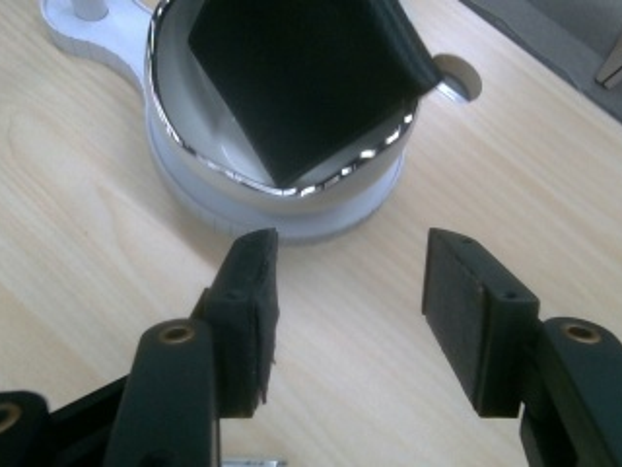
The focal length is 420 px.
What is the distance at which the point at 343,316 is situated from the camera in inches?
9.73

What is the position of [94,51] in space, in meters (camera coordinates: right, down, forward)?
(-0.140, -0.117, 0.271)

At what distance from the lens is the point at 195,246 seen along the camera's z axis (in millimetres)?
245

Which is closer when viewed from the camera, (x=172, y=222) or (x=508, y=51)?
(x=172, y=222)

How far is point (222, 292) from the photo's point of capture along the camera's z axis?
72 millimetres

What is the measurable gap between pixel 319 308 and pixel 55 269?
146mm

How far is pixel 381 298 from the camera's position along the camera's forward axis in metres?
0.256

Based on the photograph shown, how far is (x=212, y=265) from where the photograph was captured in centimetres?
24.3

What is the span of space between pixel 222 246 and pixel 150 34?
116mm

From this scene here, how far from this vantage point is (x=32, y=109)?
0.840ft

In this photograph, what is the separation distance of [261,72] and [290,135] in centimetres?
3.4

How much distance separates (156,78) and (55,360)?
0.147 meters

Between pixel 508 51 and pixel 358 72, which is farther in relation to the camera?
pixel 508 51

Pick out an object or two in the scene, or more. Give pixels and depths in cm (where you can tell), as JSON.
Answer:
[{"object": "chrome-rimmed bowl", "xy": [195, 146]}, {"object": "wallet", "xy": [310, 80], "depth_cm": 19.8}]

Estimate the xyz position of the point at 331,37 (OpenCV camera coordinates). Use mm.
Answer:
(9, -85, 183)

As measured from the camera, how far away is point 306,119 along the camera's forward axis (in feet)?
0.689

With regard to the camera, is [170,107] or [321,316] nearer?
[170,107]

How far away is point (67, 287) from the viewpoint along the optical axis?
22.4cm
